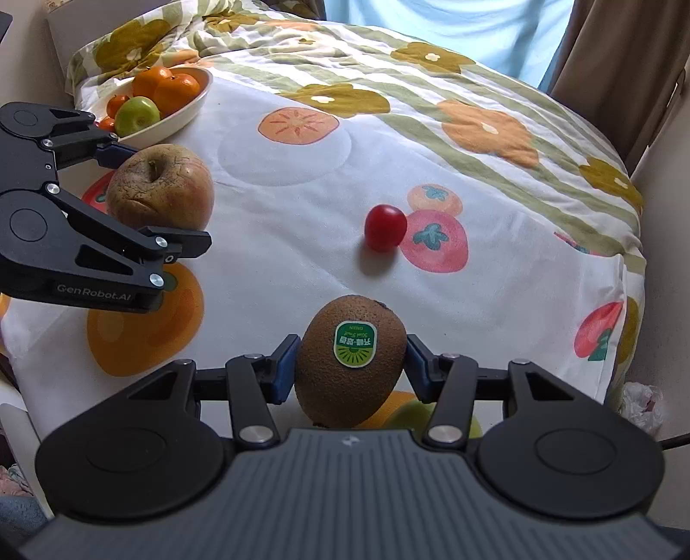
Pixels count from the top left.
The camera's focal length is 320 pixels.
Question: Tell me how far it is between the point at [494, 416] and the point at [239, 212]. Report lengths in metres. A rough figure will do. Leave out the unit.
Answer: 0.23

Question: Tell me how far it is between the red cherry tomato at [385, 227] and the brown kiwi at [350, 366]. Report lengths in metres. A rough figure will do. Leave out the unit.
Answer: 0.12

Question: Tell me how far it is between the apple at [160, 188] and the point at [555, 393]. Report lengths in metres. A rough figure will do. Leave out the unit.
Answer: 0.19

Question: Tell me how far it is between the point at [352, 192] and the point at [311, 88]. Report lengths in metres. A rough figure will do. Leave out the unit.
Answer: 0.63

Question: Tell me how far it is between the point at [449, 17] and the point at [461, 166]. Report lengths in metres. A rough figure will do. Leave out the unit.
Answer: 1.08

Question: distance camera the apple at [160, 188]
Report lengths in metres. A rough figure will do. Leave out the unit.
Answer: 0.15

